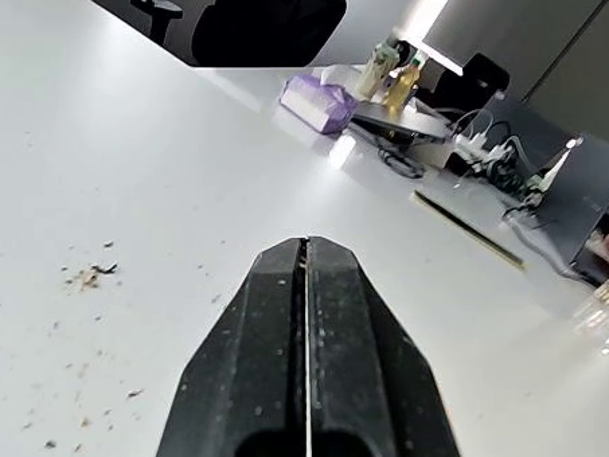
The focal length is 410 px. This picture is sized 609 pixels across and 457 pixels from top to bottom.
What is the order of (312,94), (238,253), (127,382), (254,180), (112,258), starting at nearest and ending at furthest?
(127,382) < (112,258) < (238,253) < (254,180) < (312,94)

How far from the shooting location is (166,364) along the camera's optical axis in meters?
0.201

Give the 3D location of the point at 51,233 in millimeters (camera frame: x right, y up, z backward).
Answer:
(-141, -3, -225)

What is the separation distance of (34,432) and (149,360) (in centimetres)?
5.5

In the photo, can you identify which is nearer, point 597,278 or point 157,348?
point 157,348

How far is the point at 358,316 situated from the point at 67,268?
0.198 metres

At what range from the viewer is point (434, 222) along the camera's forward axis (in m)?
0.633

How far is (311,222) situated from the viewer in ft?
1.330

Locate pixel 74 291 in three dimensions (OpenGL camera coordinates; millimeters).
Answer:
(-117, -32, -205)

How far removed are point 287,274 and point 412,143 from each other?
90.6 centimetres

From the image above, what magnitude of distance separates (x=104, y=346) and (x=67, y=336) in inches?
0.64

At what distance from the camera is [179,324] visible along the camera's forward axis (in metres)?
0.223

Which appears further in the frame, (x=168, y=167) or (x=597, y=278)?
(x=597, y=278)

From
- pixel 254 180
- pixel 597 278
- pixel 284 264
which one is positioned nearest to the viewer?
pixel 284 264

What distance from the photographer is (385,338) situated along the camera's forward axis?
65mm

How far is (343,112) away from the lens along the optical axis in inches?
27.24

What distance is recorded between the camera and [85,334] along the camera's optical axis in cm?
19.0

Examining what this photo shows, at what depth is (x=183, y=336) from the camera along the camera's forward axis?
219mm

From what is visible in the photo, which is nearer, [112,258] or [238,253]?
[112,258]

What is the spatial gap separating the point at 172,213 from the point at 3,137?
0.384 ft

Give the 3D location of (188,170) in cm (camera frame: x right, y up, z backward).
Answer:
(-10.2, 5.2, -35.7)

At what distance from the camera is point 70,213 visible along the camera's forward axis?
0.801 ft

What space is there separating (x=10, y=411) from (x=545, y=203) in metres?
1.200
